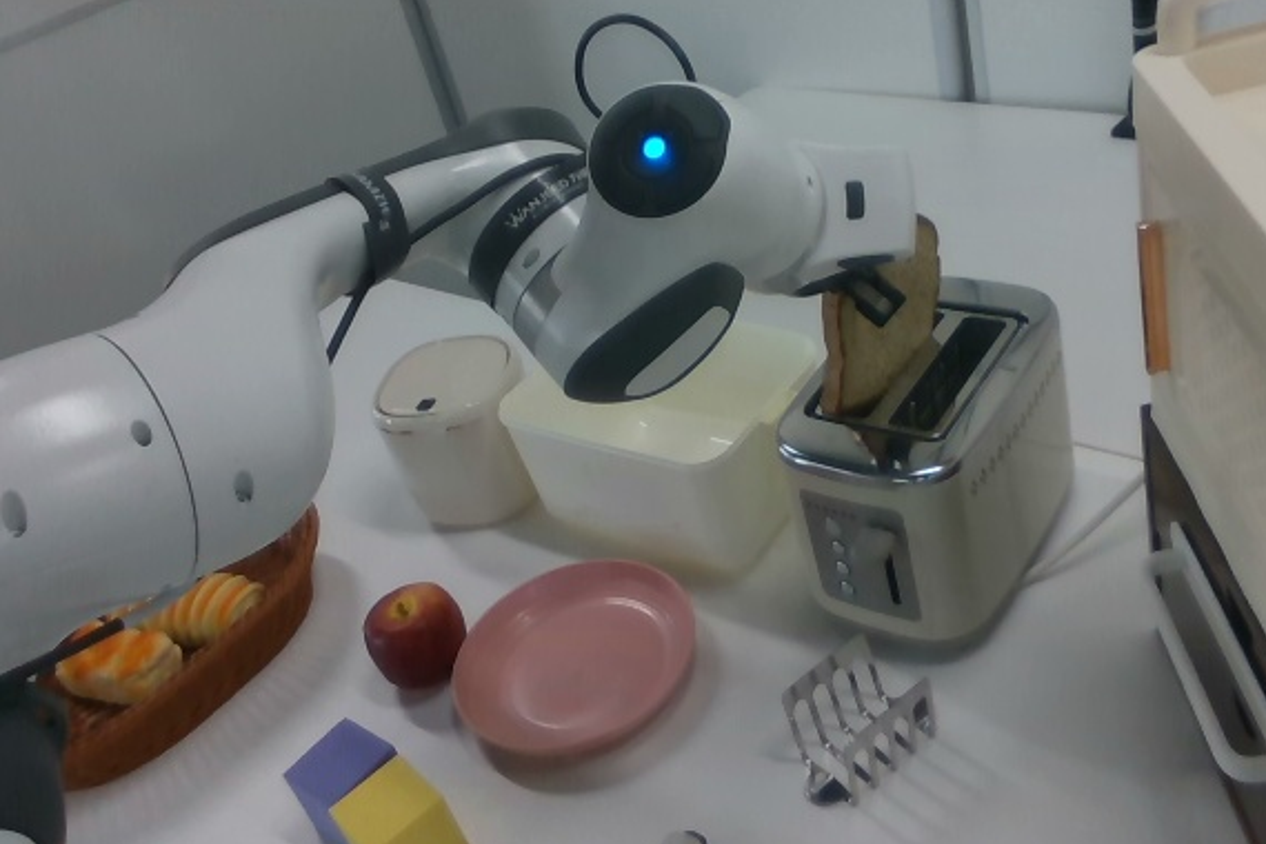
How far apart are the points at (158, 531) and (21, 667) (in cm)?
6.7
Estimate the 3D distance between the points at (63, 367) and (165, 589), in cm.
9.7
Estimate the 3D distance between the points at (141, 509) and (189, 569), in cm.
4.2
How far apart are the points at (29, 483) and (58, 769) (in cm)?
10.5
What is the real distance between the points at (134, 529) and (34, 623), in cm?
4.7
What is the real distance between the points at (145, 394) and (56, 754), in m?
0.134
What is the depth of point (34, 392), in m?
0.501
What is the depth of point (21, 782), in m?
0.466
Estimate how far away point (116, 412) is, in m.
0.507
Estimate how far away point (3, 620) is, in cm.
48.5
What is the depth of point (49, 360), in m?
0.518
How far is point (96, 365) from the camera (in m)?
0.518
